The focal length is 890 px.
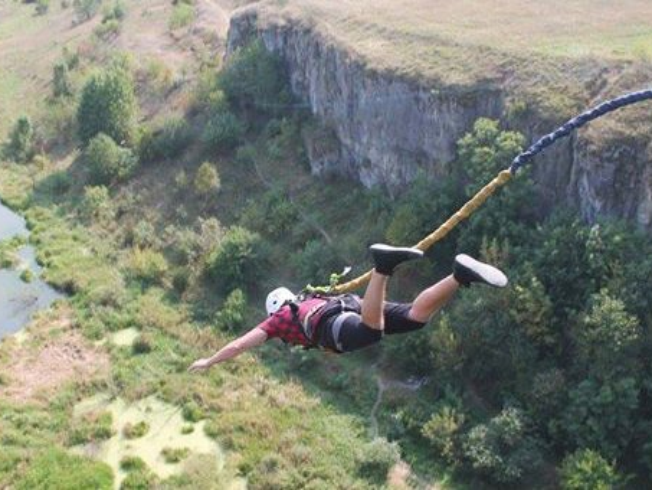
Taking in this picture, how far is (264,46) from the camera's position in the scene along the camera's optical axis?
38466 millimetres

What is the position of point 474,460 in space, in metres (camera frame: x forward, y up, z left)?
(20.58, -4.98, -3.43)

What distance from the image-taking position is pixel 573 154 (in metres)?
24.1

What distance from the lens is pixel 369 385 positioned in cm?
2396

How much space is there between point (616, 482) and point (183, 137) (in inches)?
938

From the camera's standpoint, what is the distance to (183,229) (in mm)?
32306

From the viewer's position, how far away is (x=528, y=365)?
2220 centimetres

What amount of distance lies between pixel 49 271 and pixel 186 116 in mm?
11250

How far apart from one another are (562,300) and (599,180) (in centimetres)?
349

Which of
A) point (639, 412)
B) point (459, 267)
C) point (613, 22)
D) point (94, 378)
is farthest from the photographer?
point (613, 22)

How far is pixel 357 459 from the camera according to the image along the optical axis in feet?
69.6

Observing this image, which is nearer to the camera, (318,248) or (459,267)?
(459,267)

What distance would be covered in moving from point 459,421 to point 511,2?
18.5 meters

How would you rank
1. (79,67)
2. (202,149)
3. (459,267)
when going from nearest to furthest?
(459,267) < (202,149) < (79,67)

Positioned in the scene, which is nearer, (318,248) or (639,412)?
(639,412)

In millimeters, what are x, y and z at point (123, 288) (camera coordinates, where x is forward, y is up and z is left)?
(29347, -1458, 6741)

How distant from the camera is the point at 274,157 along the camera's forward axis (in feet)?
115

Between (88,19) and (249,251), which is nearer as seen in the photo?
(249,251)

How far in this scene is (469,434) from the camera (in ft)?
69.1

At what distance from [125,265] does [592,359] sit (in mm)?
16566

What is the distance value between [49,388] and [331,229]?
10.8 m

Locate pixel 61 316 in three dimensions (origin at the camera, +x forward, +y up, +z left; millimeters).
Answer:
(28353, -2288, 8507)

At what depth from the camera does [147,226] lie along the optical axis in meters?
32.6
